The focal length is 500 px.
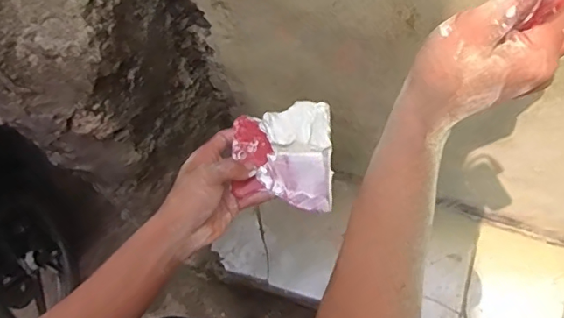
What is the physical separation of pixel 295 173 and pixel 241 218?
0.68m

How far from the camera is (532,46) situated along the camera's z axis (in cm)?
32.2

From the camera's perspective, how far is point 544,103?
65.6 cm

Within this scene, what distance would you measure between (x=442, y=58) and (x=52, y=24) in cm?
36.7

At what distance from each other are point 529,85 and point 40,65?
438mm

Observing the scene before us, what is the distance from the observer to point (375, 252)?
0.40m

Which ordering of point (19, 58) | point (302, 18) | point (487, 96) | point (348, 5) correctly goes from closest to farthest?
1. point (487, 96)
2. point (19, 58)
3. point (348, 5)
4. point (302, 18)

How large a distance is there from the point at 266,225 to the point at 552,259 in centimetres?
69.6

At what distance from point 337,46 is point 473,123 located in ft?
0.85

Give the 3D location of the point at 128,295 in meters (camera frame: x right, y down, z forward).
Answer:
(-0.154, 0.137, 0.505)

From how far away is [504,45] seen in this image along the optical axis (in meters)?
0.33

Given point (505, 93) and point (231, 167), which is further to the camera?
point (231, 167)

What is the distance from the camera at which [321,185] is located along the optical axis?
0.56 metres

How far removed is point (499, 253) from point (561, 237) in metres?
0.14

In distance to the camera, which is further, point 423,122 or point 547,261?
point 547,261

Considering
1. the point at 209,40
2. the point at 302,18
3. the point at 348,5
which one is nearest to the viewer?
the point at 348,5

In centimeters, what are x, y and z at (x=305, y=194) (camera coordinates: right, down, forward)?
(2.6, 4.0, 55.8)

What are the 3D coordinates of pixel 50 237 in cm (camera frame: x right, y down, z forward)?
(-72.1, 24.5, 156.0)

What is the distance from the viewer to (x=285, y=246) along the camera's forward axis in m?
1.21

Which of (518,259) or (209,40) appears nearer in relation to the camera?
(209,40)

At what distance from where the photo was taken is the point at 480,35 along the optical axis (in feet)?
1.07

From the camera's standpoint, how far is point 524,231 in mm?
1219

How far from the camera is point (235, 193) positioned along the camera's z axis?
22.25 inches
